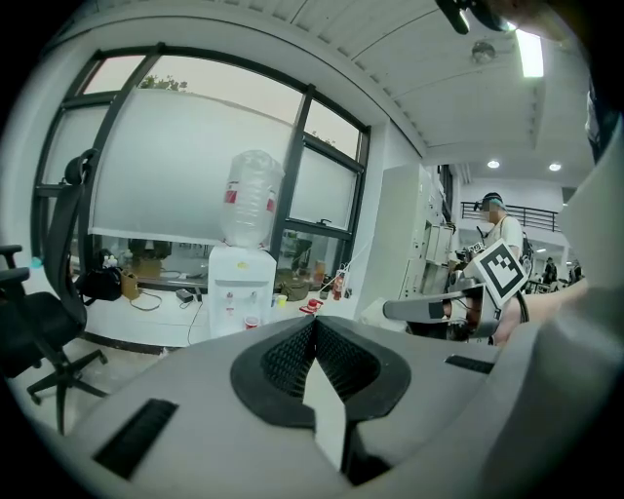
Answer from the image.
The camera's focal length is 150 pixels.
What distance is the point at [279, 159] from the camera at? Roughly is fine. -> 120 cm
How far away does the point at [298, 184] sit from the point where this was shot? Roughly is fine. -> 134 cm
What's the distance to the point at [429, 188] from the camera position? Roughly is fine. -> 127 cm
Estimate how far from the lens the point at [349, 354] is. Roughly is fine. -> 7 cm
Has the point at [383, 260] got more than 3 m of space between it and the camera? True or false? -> false
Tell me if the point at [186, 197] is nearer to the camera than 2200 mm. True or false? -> true
